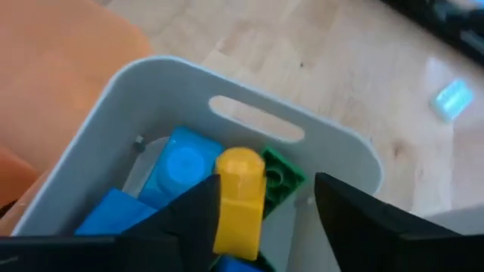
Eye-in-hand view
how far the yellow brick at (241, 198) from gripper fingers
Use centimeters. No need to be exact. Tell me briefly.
Around 2 centimeters to the yellow brick at (241, 198).

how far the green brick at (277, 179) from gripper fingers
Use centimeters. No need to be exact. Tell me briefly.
Around 4 centimeters to the green brick at (277, 179).

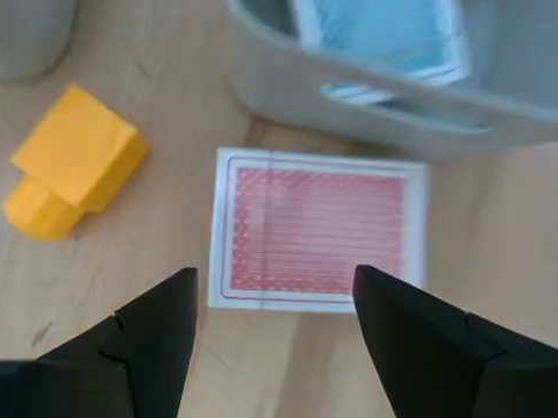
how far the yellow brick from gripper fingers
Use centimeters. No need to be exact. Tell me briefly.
Around 9 centimeters to the yellow brick.

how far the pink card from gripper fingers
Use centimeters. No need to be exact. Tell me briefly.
Around 6 centimeters to the pink card.

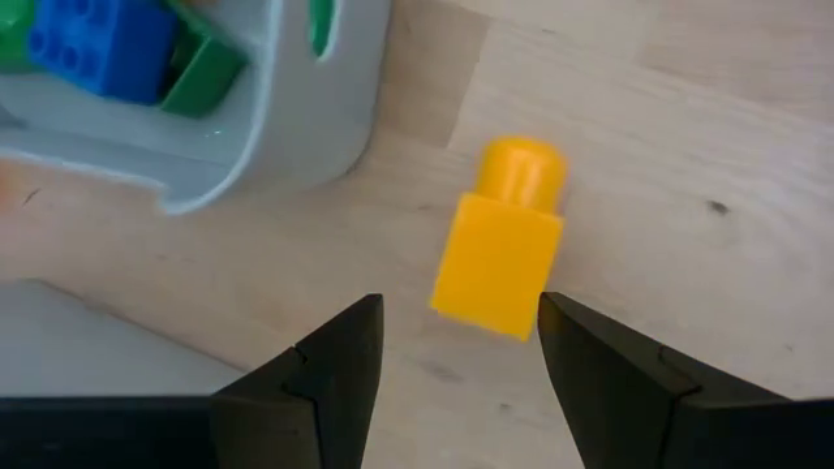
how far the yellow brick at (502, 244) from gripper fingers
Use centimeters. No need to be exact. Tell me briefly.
Around 3 centimeters to the yellow brick at (502, 244).

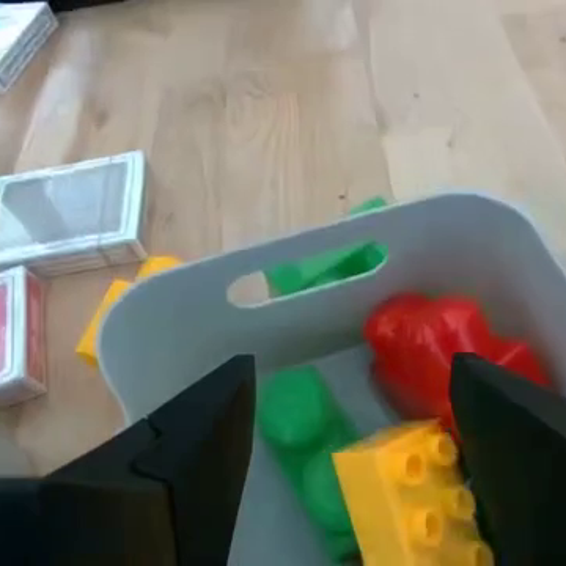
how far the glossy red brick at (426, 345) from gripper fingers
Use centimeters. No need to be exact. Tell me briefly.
Around 5 centimeters to the glossy red brick at (426, 345).

